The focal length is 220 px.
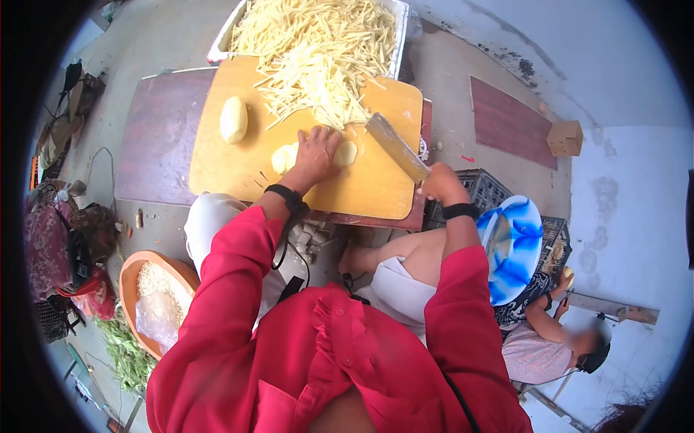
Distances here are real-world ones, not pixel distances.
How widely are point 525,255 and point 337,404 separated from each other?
883 millimetres

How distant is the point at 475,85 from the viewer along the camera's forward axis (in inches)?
36.43

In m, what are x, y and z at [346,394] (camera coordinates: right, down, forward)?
(-0.018, 0.168, 0.166)

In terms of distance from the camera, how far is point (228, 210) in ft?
1.051

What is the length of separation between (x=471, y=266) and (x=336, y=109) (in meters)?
0.454

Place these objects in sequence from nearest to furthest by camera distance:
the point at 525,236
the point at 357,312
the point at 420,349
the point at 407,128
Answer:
the point at 420,349
the point at 357,312
the point at 407,128
the point at 525,236

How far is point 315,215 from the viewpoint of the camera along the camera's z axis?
1.779 feet

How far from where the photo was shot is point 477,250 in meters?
0.346

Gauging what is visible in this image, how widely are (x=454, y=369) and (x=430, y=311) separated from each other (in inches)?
5.97

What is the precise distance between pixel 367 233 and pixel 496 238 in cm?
50.3

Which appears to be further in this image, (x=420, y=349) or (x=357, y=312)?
(x=357, y=312)

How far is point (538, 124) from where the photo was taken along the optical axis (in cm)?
109.2

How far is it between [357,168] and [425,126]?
0.859ft

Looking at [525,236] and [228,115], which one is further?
[525,236]

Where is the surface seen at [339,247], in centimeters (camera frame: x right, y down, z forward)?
(-10.0, 9.9, 83.1)

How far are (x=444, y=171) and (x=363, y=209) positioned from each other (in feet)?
0.753

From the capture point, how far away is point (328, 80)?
1.521ft

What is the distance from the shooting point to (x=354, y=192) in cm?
53.8

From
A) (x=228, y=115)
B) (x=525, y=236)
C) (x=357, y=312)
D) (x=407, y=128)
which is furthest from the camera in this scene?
(x=525, y=236)

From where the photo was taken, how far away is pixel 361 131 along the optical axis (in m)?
0.534

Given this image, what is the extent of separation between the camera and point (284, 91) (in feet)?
1.522

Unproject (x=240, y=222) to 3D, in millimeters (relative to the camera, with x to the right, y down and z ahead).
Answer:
(-188, 2, 296)

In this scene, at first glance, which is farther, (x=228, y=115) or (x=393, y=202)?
(x=393, y=202)
